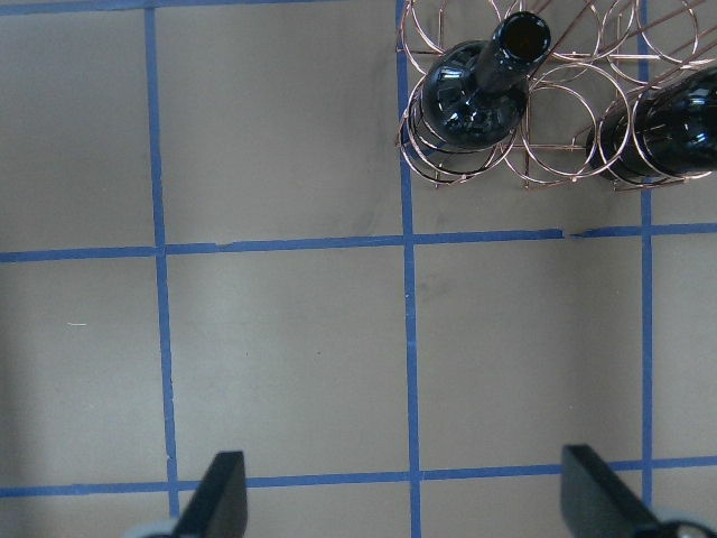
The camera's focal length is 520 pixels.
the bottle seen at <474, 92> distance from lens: 12 in
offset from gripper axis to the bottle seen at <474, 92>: 2 in right, 6 in up
